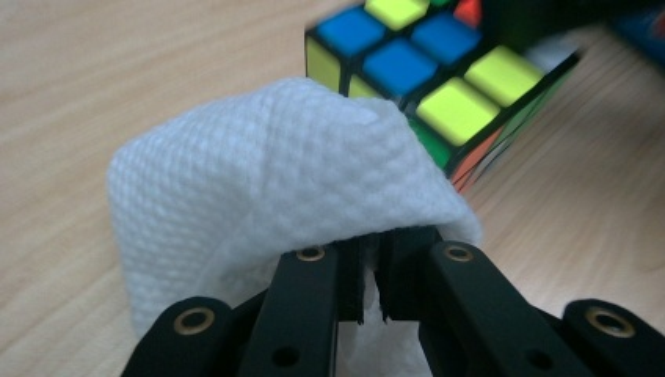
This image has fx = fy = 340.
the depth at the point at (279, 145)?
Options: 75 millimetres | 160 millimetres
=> 75 millimetres
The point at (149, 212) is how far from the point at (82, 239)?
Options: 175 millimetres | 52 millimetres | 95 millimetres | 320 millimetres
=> 52 millimetres
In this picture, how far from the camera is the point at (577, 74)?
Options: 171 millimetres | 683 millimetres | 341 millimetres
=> 171 millimetres
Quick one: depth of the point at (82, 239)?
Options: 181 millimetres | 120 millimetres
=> 120 millimetres
